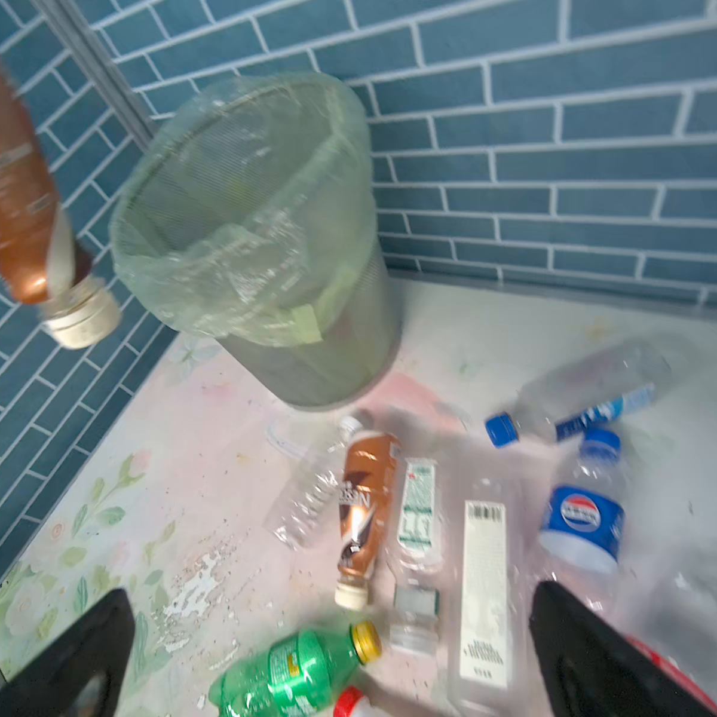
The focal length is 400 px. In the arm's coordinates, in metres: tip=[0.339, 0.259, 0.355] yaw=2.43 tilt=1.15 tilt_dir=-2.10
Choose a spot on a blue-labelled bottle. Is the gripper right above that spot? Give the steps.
Blue-labelled bottle: at (582, 515)
Going straight down, the gripper lands at: (465, 674)
Gap right in the picture ≈ 0.114 m
Gap up in the picture ≈ 0.098 m
Picture right, in the arm's axes = (cos(yaw), sin(yaw)) = (cos(2.43), sin(2.43)) = (-0.757, 0.653)
Picture up, in the arm's axes = (-sin(yaw), cos(yaw)) = (-0.653, -0.757)
Move = gap right * picture right + gap up * picture up = 0.114 * (-0.757, 0.653) + 0.098 * (-0.653, -0.757) = (-0.150, 0.000) m
Target = tip + move = (0.339, 0.259) + (-0.150, 0.000) = (0.189, 0.259) m
Distance to move = sqrt((-0.150)^2 + 0.000^2) = 0.150 m
Lined up (within 0.02 m)? 0.150 >= 0.02, so no
